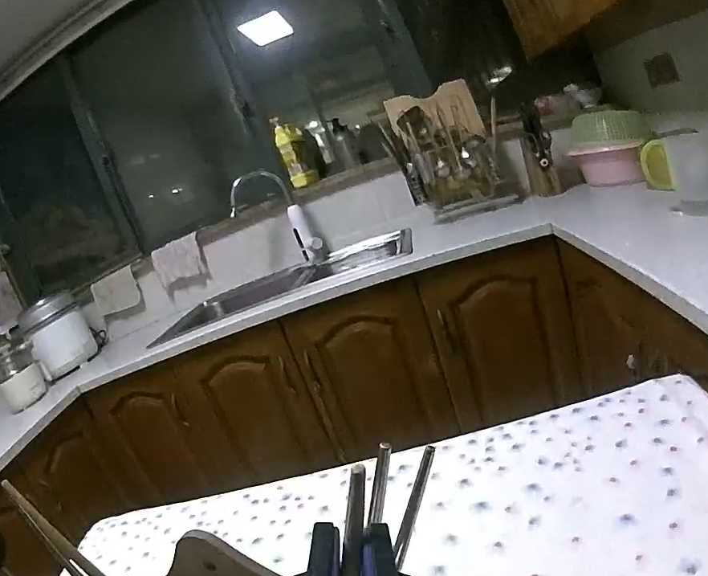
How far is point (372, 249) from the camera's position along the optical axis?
58.93 inches

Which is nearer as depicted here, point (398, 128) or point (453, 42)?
point (398, 128)

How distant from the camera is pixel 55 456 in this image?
1.16m

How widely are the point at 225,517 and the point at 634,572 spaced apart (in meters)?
0.42

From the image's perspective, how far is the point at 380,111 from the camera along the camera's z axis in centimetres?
173.9

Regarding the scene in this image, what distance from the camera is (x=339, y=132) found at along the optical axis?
1.68 m

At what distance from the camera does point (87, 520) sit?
1163 millimetres

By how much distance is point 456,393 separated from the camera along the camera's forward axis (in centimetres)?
124.3

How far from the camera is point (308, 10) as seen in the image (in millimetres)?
1714

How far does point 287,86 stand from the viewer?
5.847 ft

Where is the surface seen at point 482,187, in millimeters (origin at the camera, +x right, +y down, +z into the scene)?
(384, -317, 1455)

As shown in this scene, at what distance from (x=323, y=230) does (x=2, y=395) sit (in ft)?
4.37

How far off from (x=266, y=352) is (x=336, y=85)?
42.23 inches

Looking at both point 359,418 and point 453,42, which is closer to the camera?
point 359,418

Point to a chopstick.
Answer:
[353,549]

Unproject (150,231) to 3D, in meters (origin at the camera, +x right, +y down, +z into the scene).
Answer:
(-0.842, -0.269, 1.960)

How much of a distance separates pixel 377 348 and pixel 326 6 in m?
1.36

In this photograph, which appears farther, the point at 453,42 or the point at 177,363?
the point at 453,42
